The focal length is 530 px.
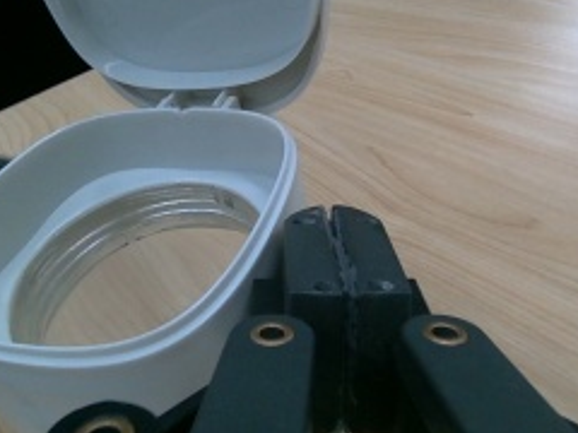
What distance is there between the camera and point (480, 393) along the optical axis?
60 mm

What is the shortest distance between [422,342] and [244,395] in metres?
0.026

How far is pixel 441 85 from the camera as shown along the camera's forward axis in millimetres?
327

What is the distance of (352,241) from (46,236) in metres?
0.108

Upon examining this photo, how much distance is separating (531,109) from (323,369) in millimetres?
258

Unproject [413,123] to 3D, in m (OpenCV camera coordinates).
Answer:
(0.071, -0.053, 0.300)

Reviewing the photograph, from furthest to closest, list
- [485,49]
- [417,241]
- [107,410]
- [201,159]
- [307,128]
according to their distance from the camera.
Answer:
[485,49] > [307,128] > [417,241] > [201,159] > [107,410]

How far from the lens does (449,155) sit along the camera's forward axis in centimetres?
27.2

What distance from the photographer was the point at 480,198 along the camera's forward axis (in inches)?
9.53

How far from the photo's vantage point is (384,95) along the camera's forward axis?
332mm

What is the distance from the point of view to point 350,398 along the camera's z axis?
0.082m

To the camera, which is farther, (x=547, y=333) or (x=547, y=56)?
(x=547, y=56)

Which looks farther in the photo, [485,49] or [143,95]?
[485,49]

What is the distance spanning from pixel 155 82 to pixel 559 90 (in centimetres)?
23.4

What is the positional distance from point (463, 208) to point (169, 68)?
5.57 inches

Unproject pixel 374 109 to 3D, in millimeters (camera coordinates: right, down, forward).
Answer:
(52, -65, 320)

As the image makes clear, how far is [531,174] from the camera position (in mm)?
248

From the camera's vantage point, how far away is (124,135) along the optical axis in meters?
0.172

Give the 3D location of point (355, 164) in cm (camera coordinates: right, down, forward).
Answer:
(3.5, -2.8, 28.0)

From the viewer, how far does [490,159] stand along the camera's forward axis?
0.861 feet

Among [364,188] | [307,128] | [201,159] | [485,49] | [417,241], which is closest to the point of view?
[201,159]

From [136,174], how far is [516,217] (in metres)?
0.160

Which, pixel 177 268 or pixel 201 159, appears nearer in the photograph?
pixel 201 159
